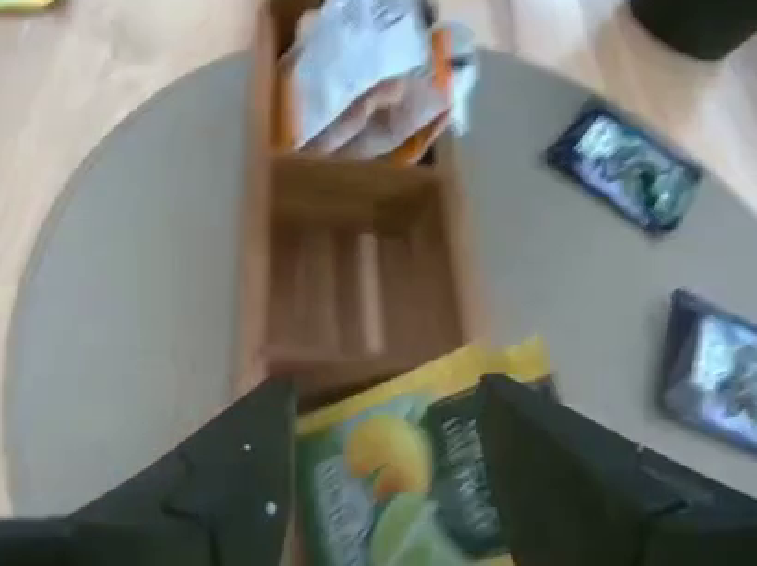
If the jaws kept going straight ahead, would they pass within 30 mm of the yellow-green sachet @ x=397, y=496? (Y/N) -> N
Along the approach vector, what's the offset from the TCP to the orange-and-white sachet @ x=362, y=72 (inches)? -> 4.7 in.
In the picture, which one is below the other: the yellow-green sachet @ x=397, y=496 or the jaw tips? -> In the picture, the yellow-green sachet @ x=397, y=496 is below the jaw tips.
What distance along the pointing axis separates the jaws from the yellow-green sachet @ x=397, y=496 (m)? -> About 0.041 m along the axis.
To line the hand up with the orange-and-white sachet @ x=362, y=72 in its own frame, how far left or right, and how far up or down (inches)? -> You'd move 0.1 in to the left and 2.2 in up.
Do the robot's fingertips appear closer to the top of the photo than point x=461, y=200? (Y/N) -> N.
